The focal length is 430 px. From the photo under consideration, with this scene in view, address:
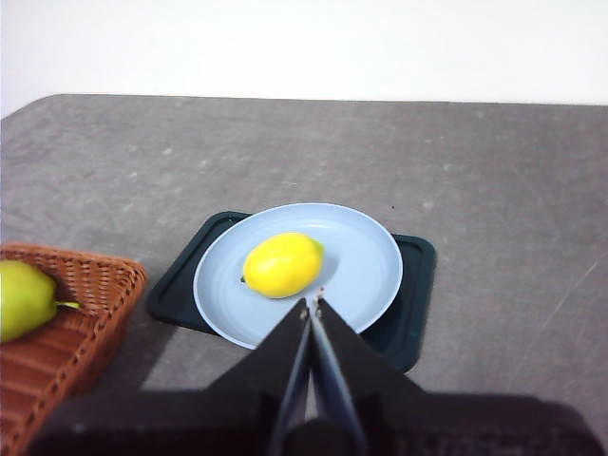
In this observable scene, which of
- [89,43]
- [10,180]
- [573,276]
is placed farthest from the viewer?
[89,43]

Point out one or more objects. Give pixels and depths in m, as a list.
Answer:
- lemon (282,264): 0.380 m
- light-blue plate (366,260): 0.433 m
- flat black tray (412,313): 0.388 m

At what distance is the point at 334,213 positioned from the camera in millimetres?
477

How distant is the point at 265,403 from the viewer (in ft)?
0.212

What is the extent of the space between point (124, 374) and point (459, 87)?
2.057 ft

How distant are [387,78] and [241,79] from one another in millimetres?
271

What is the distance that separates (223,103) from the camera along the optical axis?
2.684 ft

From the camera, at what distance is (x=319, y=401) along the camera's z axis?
11.2 centimetres

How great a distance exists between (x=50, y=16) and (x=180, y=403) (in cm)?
100.7

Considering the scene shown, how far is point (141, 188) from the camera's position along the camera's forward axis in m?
0.614

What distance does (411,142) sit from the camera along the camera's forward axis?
2.074ft

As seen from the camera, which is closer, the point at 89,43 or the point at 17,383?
the point at 17,383

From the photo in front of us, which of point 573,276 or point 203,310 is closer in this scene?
point 203,310

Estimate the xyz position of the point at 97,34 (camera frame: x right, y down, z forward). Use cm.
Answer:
(-41.1, -36.9, 82.6)

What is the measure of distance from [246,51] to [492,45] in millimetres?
406

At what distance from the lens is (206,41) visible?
77.3 cm

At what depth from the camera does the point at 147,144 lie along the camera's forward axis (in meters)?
0.715

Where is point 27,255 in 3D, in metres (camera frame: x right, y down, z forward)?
(-0.266, 0.027, 0.403)
